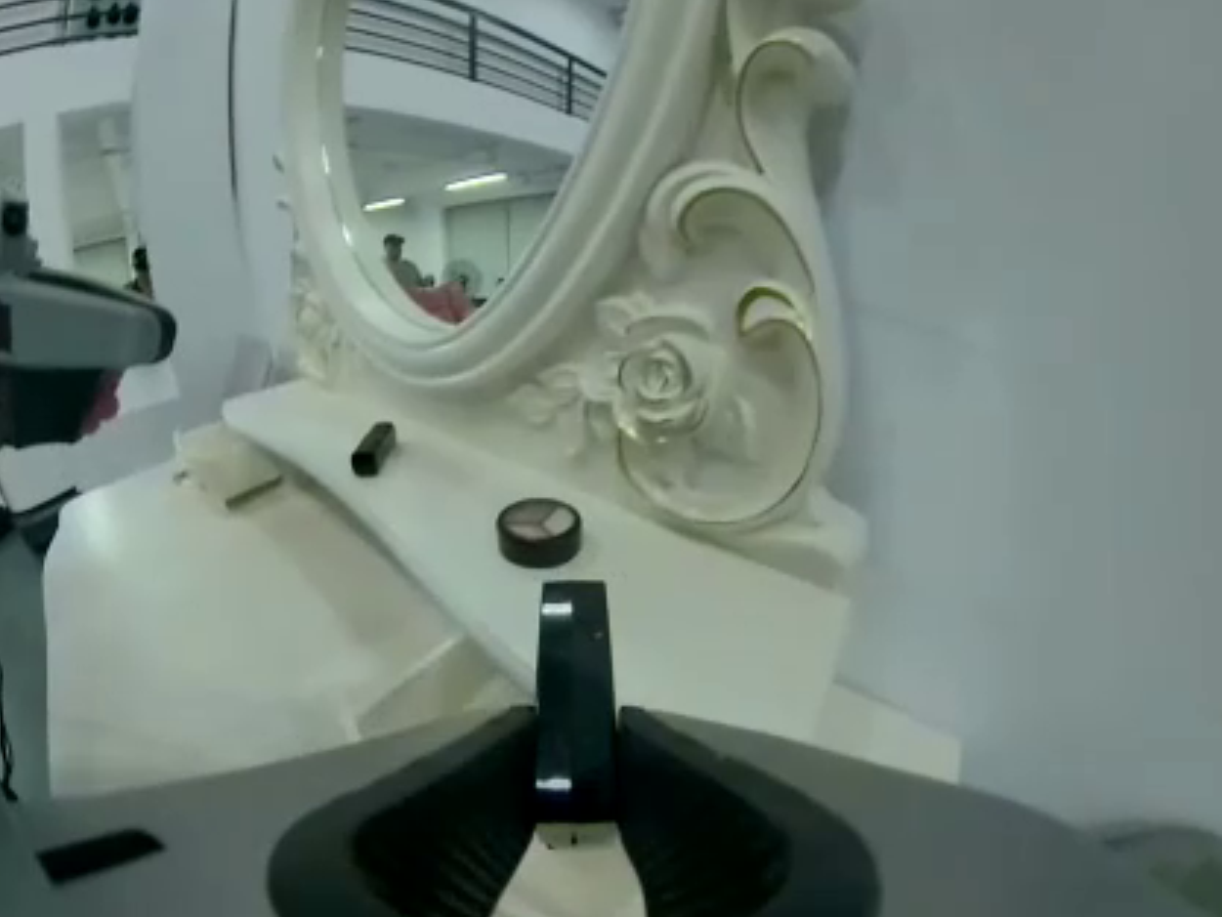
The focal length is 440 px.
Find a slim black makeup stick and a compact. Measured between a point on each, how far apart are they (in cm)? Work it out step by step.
Slim black makeup stick: at (572, 689), depth ~ 11.1 cm
Compact: at (543, 531), depth ~ 24.5 cm
Gap across the image ~ 3.7 cm
Depth gap = 24.5 - 11.1 = 13.4 cm
Straight-line distance = sqrt(gap across the image**2 + depth gap**2) = sqrt(3.7**2 + 13.4**2) = 13.9 cm
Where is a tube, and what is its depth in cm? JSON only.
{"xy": [370, 449], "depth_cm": 33.3}
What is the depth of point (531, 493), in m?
0.312
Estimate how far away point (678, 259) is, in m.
0.209
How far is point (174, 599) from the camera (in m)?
0.323
